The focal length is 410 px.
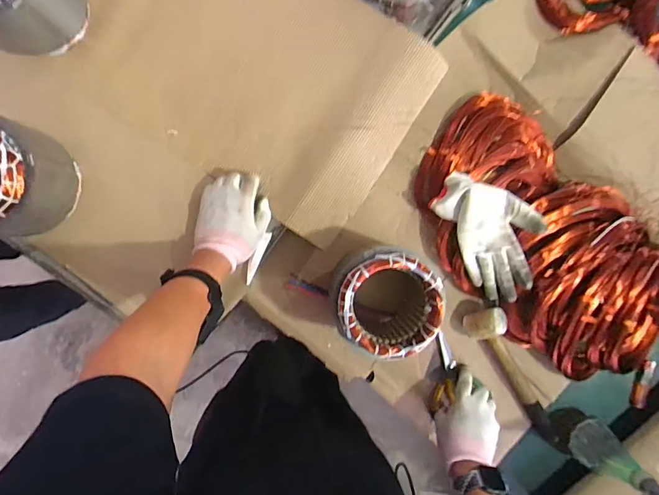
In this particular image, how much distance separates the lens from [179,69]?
0.63 meters

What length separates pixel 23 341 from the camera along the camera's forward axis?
60.79 inches

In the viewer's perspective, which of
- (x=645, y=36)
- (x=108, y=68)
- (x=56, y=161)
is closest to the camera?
(x=56, y=161)

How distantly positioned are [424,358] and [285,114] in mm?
476

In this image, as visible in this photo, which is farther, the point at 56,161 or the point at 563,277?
the point at 563,277

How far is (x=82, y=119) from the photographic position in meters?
0.62

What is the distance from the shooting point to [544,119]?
2.288ft

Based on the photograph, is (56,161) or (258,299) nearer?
(56,161)

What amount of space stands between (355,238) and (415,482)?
1.26 meters

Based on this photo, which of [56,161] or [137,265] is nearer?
[56,161]

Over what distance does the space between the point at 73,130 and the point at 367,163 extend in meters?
0.45

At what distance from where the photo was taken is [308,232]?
64.2 cm

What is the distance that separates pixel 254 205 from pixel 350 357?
0.31 m

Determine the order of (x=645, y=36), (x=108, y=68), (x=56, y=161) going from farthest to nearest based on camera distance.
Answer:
(x=645, y=36) → (x=108, y=68) → (x=56, y=161)

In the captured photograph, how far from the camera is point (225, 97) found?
0.64 m

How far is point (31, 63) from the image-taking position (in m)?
0.69

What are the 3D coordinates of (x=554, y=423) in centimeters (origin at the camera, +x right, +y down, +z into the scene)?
(39.3, 30.6, 71.1)

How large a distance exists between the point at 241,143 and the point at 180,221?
158 mm

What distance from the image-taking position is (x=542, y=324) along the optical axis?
0.68 meters

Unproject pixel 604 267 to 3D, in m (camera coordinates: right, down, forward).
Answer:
(0.451, 0.033, 0.669)

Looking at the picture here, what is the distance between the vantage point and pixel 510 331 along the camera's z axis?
691 millimetres

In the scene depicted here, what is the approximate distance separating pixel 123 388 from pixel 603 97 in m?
0.79

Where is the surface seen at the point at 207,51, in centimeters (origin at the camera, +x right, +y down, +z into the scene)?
(-18.6, -30.1, 62.6)
